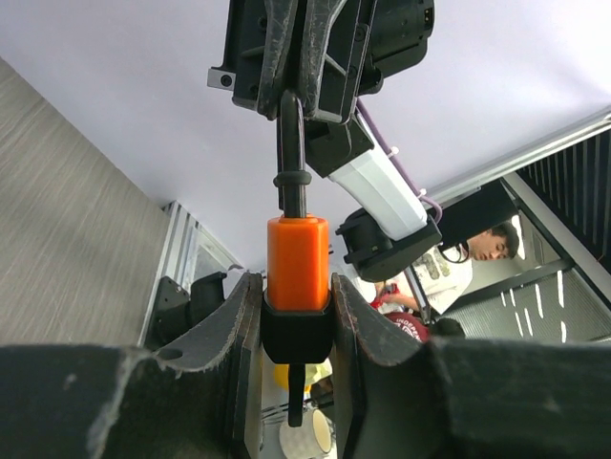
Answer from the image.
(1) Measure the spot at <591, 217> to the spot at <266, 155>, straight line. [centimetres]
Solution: About 393.1 cm.
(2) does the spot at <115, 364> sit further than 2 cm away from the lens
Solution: Yes.
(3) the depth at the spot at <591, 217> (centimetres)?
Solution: About 353.5 cm.
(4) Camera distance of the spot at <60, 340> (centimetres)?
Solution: About 45.6 cm.
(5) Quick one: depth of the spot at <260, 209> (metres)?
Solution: About 0.879 m.
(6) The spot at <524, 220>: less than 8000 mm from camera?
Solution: Yes.
